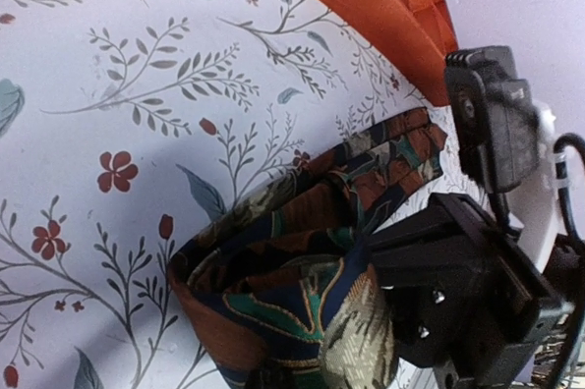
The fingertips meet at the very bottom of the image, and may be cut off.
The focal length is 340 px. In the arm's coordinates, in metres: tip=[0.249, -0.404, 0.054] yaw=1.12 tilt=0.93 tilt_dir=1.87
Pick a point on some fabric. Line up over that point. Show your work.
Fabric: pixel (314, 305)
Where the gripper would land: (227, 365)
Gap right in the image ≈ 0.002 m
Gap up in the image ≈ 0.025 m
Image right, in the arm's axes = (cos(yaw), sin(yaw)) = (cos(1.12), sin(1.12)) = (0.436, 0.900)
Image up, in the arm's axes = (-sin(yaw), cos(yaw)) = (-0.900, 0.436)
Move = gap right × image right + gap up × image up = 0.002 × (0.436, 0.900) + 0.025 × (-0.900, 0.436) = (-0.022, 0.013) m
New position = tip + move = (0.249, -0.404) + (-0.022, 0.013) = (0.227, -0.391) m
Length of the move = √((-0.022)² + 0.013²) = 0.026 m
Lined up to begin with (within 0.02 m)? 0.026 ≥ 0.02, so no
